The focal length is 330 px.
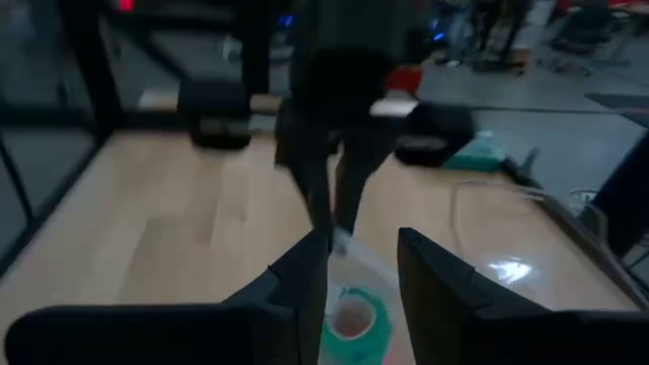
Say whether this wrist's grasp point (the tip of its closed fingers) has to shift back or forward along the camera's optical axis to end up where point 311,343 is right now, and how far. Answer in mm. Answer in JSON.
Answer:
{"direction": "back", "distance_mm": 34}

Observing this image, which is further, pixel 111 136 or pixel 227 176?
pixel 111 136

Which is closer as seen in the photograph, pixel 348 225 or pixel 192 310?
pixel 192 310

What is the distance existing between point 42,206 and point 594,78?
233.46 inches

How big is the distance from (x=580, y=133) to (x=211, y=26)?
3338 mm

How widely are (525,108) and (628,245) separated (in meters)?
2.86

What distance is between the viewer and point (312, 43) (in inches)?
6.78

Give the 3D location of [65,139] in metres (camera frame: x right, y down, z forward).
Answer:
(-0.452, -0.078, 0.564)

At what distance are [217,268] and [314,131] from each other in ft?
0.83

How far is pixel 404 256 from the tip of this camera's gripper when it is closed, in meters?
0.02

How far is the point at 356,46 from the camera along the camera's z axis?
16.9 centimetres

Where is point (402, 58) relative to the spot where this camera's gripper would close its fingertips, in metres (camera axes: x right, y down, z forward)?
(0.030, -0.086, 0.066)

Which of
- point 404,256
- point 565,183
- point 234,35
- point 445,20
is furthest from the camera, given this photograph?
point 445,20

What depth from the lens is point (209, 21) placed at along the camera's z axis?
0.90 m

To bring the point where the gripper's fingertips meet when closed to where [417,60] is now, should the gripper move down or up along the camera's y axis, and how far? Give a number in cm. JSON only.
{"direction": "up", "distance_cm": 8.8}

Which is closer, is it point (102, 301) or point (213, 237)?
point (102, 301)

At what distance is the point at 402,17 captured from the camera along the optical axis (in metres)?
0.17

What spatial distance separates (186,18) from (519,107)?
11.079 ft

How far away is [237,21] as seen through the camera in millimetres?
919

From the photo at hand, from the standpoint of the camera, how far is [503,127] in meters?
2.90

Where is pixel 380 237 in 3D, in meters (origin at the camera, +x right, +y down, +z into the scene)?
(0.075, 0.073, 0.454)

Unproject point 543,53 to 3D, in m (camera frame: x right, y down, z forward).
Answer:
(3.179, -1.928, 4.779)

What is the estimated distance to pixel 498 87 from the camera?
12.354 ft

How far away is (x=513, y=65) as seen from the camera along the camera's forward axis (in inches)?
173.65

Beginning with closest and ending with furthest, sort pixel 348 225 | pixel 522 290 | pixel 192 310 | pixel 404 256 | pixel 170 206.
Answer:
pixel 192 310 → pixel 404 256 → pixel 348 225 → pixel 522 290 → pixel 170 206

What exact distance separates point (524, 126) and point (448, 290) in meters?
3.44

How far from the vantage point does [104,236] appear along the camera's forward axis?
403 millimetres
